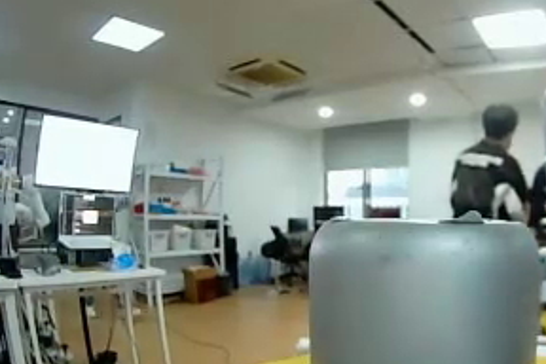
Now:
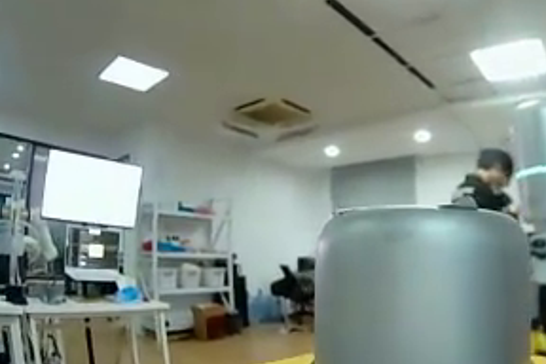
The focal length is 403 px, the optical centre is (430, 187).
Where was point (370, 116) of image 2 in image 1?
[366, 78]
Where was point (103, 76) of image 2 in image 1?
[96, 37]
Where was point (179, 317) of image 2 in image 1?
[170, 280]
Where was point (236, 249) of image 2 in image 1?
[227, 210]
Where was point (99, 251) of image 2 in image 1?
[93, 217]
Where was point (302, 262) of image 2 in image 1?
[292, 223]
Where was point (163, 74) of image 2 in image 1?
[159, 34]
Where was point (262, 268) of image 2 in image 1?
[253, 229]
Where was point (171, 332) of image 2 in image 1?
[163, 297]
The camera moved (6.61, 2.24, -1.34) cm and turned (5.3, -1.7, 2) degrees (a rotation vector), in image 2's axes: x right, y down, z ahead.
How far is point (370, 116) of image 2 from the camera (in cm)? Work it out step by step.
In image 1: (366, 78)
Lens distortion: small
Without the rotation = (366, 78) rotated by (-5.3, 1.7, -2) degrees = (376, 120)
Disparity in x = 376 − 370 = 6 px, too small to triangulate
Depth by eye ≈ 462.1 cm
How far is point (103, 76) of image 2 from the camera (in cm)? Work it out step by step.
In image 1: (96, 37)
Lens distortion: too large to triangulate
Depth by eye ≈ 273.5 cm
